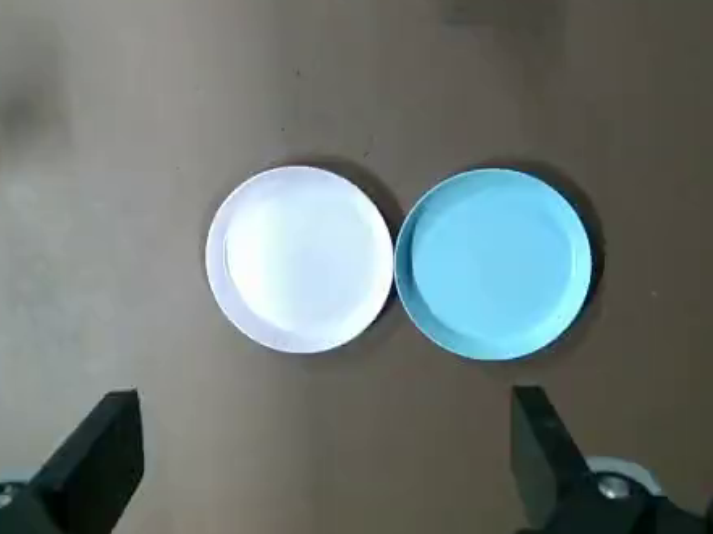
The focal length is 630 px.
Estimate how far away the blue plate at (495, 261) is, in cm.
60.4
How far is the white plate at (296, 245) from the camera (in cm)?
62.0
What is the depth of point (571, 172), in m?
0.59
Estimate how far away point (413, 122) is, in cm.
59.9
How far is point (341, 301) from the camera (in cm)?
61.9
